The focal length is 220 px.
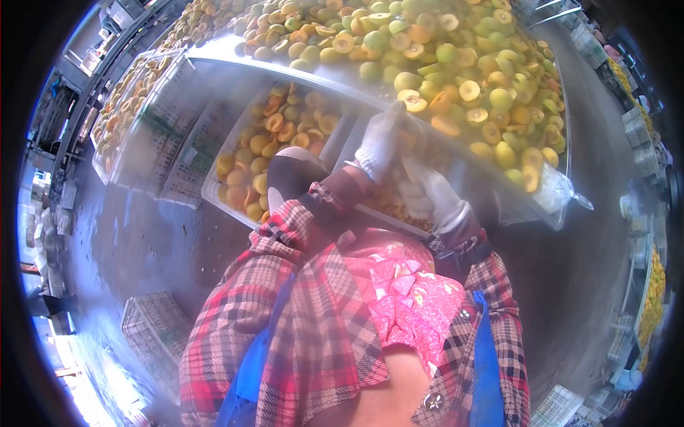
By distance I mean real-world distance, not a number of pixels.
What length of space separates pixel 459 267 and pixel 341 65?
1.919 ft

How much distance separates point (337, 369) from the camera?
141mm

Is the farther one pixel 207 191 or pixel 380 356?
pixel 207 191

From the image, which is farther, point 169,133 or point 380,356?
point 169,133

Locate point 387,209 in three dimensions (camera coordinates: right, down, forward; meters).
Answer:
(0.117, -0.030, 0.696)

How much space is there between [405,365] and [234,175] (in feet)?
2.352

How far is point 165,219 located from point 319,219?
1.168m

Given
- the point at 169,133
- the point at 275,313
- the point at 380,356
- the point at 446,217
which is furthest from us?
the point at 169,133

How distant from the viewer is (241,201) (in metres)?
0.663

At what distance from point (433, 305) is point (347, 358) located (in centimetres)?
13.1

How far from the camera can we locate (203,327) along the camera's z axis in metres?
0.150

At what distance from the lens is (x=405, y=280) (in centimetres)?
27.9

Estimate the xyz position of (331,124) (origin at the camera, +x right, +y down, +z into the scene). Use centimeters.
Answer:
(-6.4, -29.9, 64.8)

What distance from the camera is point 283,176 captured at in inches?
17.16

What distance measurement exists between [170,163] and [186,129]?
15.4cm

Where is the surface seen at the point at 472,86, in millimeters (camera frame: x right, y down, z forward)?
(303, -331, 409)

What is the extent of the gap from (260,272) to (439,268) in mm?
271

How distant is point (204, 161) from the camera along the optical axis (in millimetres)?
851

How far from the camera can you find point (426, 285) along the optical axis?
28.1cm

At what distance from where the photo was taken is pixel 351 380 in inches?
5.35

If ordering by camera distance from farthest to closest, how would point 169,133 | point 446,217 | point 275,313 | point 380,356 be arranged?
point 169,133 → point 446,217 → point 275,313 → point 380,356

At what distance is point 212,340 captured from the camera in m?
0.130
